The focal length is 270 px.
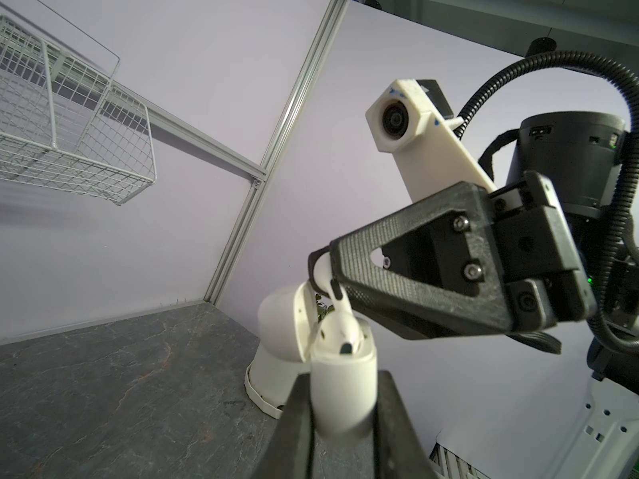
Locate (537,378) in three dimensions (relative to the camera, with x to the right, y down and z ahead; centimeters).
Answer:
(50.9, 30.2, 59.6)

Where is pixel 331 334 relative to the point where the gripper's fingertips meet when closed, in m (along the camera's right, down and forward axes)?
(-0.002, -0.024, -0.016)

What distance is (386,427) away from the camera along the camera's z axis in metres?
0.07

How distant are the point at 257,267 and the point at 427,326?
0.74 meters

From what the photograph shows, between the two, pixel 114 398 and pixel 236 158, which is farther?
pixel 236 158

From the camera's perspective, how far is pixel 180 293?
0.74m

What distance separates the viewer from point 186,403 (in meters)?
0.46

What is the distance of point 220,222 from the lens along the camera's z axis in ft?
2.54

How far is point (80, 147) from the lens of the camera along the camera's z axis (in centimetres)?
40.8

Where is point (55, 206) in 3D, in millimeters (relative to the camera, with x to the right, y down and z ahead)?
(-403, -48, 440)

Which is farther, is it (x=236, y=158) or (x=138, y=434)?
(x=236, y=158)

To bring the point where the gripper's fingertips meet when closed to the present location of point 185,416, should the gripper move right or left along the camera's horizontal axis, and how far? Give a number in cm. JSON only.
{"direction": "left", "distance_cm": 21.3}

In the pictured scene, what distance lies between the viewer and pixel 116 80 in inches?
16.48

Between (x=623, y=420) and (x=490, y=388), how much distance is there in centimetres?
35.0

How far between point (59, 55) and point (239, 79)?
33.4cm

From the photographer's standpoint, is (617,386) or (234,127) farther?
(234,127)

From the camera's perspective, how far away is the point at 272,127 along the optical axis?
787 millimetres

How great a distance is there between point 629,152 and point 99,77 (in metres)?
0.56

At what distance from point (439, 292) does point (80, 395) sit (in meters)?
0.52

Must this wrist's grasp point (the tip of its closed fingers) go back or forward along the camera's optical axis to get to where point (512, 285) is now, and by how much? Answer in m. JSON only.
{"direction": "forward", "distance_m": 0.018}

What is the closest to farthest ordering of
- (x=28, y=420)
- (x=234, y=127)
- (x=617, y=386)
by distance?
(x=617, y=386) → (x=28, y=420) → (x=234, y=127)

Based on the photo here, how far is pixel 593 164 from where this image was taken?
0.15 m

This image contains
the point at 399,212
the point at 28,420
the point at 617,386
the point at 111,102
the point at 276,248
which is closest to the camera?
the point at 399,212

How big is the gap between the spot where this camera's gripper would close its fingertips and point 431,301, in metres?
0.05

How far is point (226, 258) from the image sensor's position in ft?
2.76

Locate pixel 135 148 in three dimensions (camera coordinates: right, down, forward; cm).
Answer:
(-30.9, -14.5, 47.4)

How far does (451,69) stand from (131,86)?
722 mm
